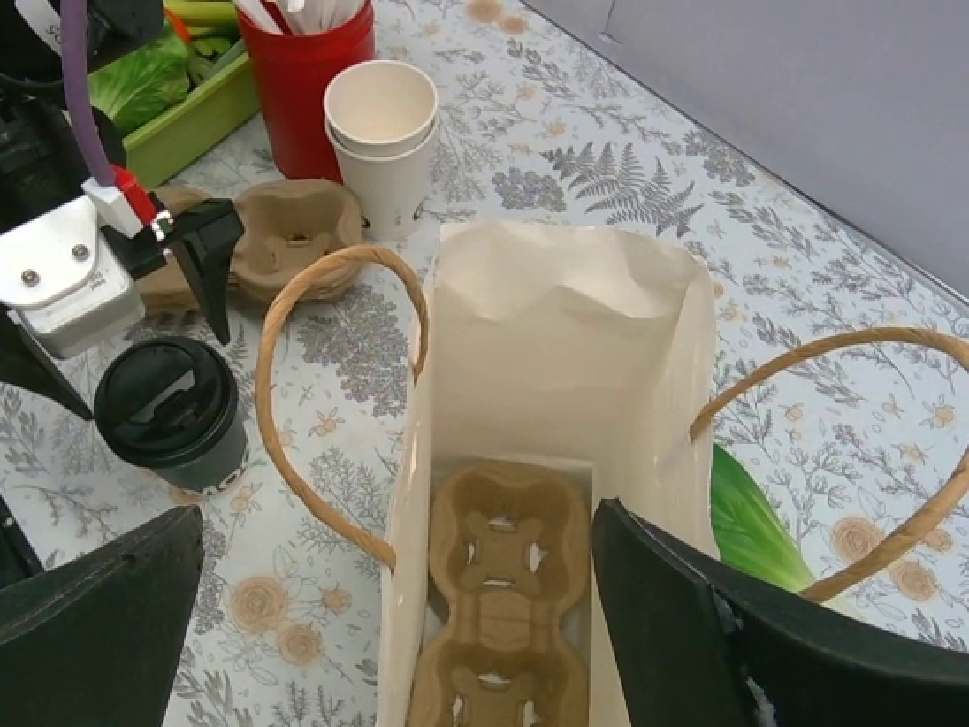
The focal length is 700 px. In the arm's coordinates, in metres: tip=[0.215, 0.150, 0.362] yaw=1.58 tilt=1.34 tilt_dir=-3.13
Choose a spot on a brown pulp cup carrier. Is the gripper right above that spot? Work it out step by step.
Brown pulp cup carrier: at (503, 699)
Spot straight below the gripper: (415, 689)
Offset right in the image ~ 0.056 m
Offset up in the image ~ -0.002 m
Image right, in the arm's axes = (cos(yaw), sin(yaw)) = (cos(1.58), sin(1.58)) = (-0.009, 1.000)
Image up, in the arm's axes = (-sin(yaw), cos(yaw)) = (-1.000, -0.009)
Move = offset right * image right + offset up * image up = 0.056 * (-0.009, 1.000) + (-0.002) * (-1.000, -0.009) = (0.001, 0.056) m
Target = tip + move = (0.215, 0.150) + (0.001, 0.056) = (0.216, 0.206) m
Distance to move = sqrt(0.001**2 + 0.056**2) = 0.056 m
Lined up (within 0.02 m)? 0.056 >= 0.02, so no
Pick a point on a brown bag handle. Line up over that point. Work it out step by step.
Brown bag handle: at (358, 255)
Spot straight below the gripper: (415, 689)
Offset right in the image ~ -0.010 m
Offset up in the image ~ 0.069 m
Image right, in the arm's axes = (cos(yaw), sin(yaw)) = (cos(1.58), sin(1.58)) = (-0.009, 1.000)
Image up, in the arm's axes = (-sin(yaw), cos(yaw)) = (-1.000, -0.009)
Move = offset right * image right + offset up * image up = -0.010 * (-0.009, 1.000) + 0.069 * (-1.000, -0.009) = (-0.069, -0.011) m
Target = tip + move = (0.215, 0.150) + (-0.069, -0.011) = (0.146, 0.139) m
Distance to move = sqrt((-0.069)**2 + (-0.011)**2) = 0.070 m
Lined up before moving (within 0.02 m)? 0.070 >= 0.02, so no
